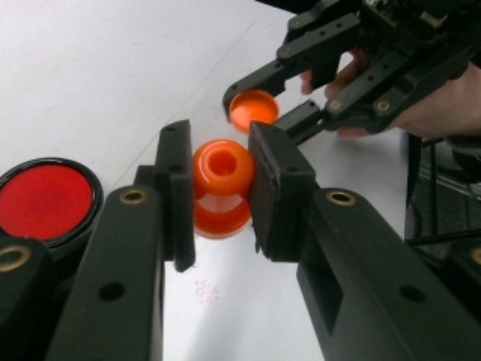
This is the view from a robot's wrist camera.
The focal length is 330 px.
Q: If this image were split down the middle into two tiles, which tile would hold the red disc, left or right?
A: left
Q: Would someone who claims the red disc lies right of the image centre be mistaken?
A: yes
